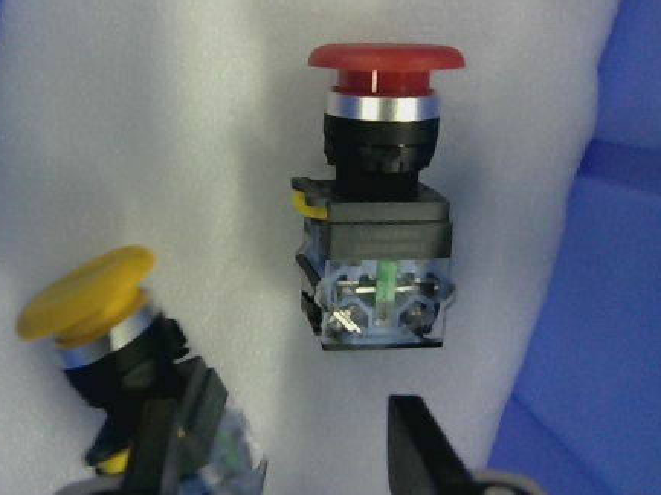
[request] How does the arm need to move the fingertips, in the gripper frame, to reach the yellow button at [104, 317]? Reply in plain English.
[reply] The move is 4.6 cm to the left, 1.7 cm up and 3.4 cm forward.
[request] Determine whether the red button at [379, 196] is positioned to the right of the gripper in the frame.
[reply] yes
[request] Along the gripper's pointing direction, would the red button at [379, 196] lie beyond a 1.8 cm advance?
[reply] yes
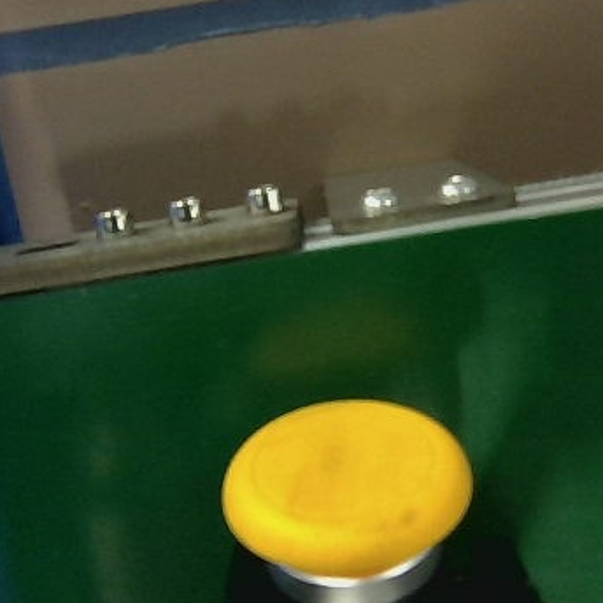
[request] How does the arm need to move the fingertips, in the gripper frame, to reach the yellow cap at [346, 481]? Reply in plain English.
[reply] The move is 0.6 cm to the left, 2.9 cm up and 2.0 cm back.
